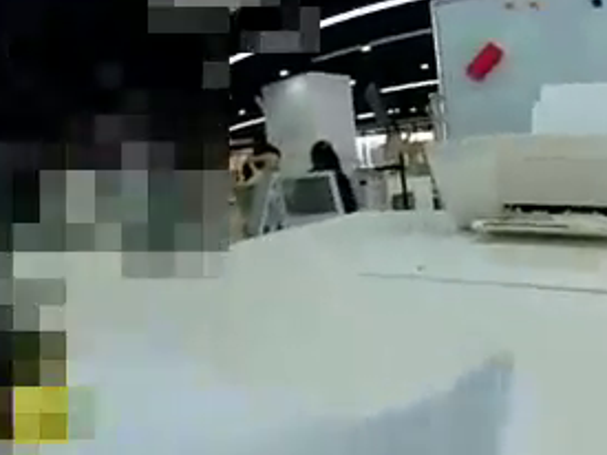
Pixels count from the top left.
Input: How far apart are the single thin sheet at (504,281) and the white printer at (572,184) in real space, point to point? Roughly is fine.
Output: 32 centimetres
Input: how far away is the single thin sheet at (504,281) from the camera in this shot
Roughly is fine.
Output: 38 centimetres
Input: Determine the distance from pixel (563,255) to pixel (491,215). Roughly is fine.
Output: 25 centimetres
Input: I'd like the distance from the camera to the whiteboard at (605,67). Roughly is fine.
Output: 94 centimetres
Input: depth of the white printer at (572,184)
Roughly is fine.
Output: 59 centimetres
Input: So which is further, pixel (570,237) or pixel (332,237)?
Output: pixel (332,237)
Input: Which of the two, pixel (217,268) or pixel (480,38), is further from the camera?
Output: pixel (480,38)
